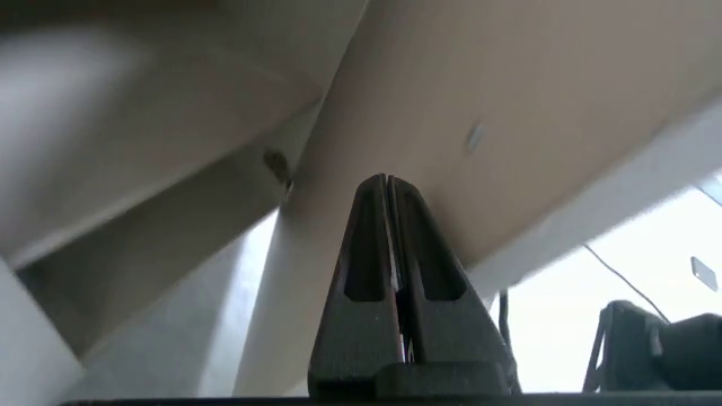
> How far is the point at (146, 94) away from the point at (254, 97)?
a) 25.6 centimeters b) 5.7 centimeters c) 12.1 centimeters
c) 12.1 centimeters
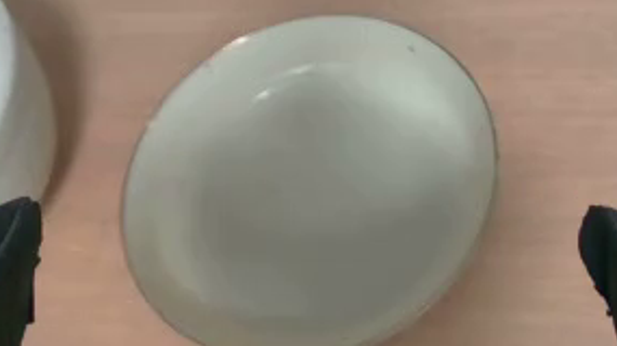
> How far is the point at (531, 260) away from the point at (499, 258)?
1.2 centimeters
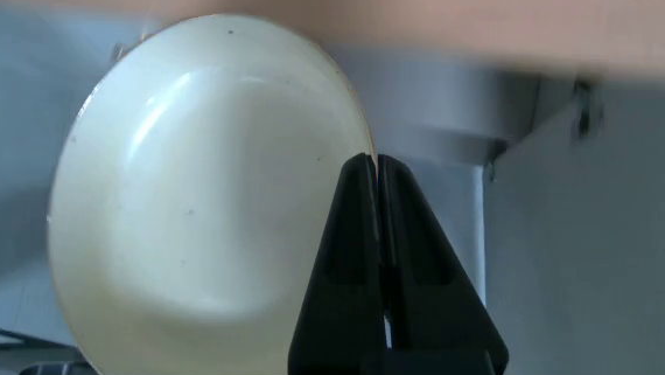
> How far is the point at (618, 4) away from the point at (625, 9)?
0.5 centimeters
